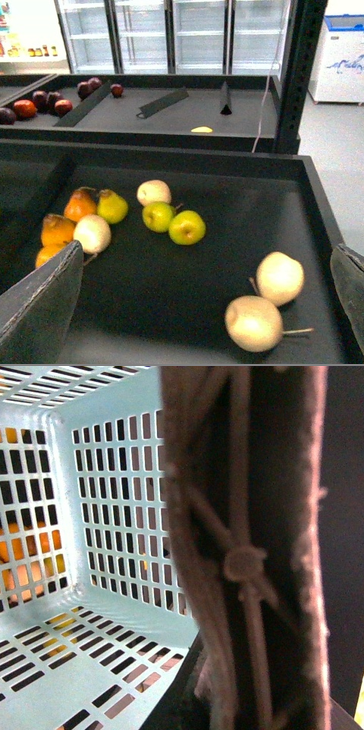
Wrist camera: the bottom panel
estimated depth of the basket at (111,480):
31 centimetres
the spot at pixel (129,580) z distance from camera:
33 centimetres
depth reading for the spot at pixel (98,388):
26 centimetres
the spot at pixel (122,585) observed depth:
34 centimetres
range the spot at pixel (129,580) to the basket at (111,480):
10 centimetres
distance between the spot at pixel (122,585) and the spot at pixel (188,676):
28 centimetres
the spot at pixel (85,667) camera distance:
27 centimetres
